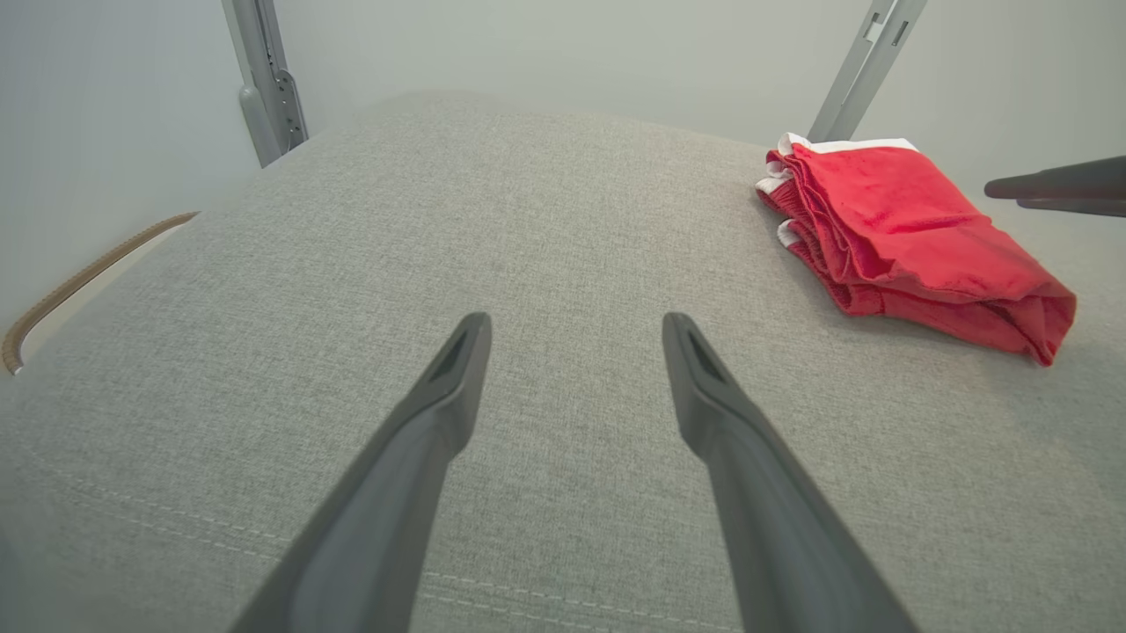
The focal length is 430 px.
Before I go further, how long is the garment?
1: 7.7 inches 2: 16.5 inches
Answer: 1: 7.7 inches
